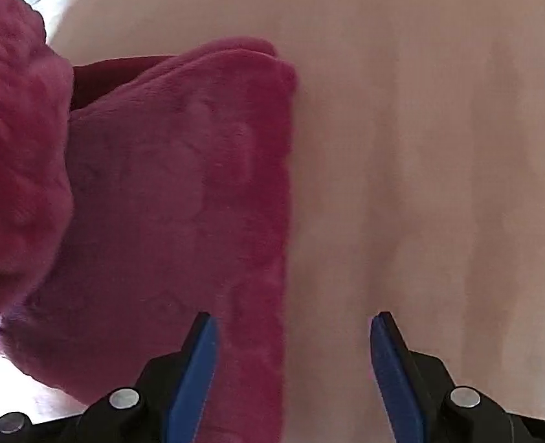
the point at [488, 291] z-depth: 0.16 m.
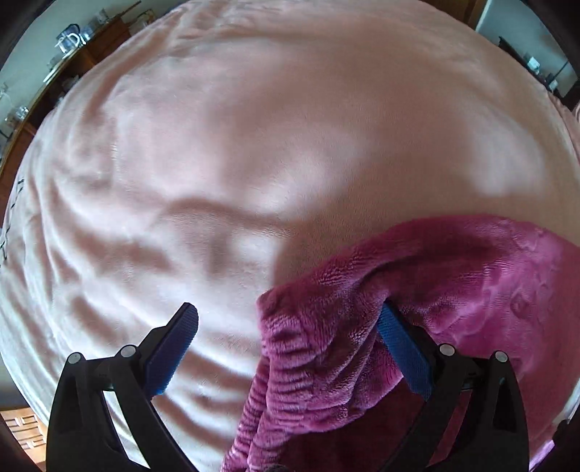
the point at [177, 279] z-depth: 0.13 m.
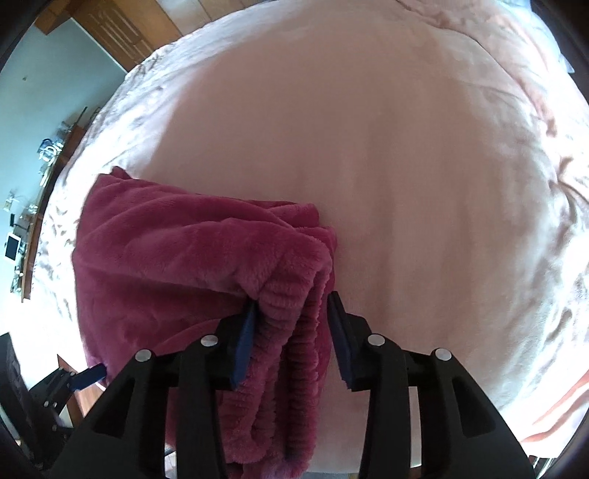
the point at [352, 301] z-depth: 0.15 m.
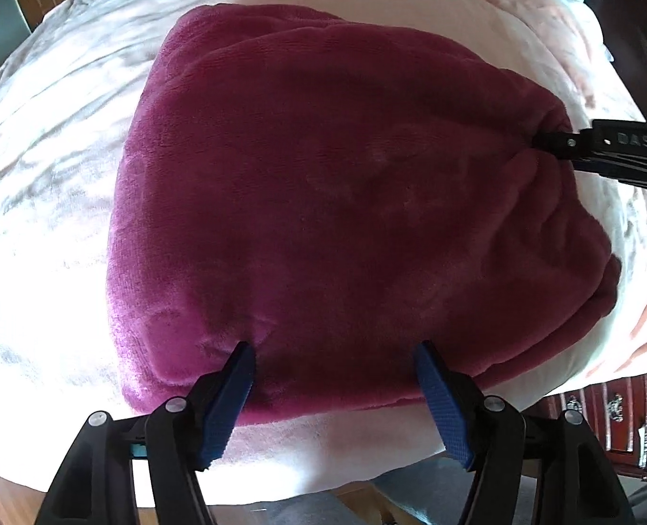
the point at [247, 87] z-depth: 0.12 m.
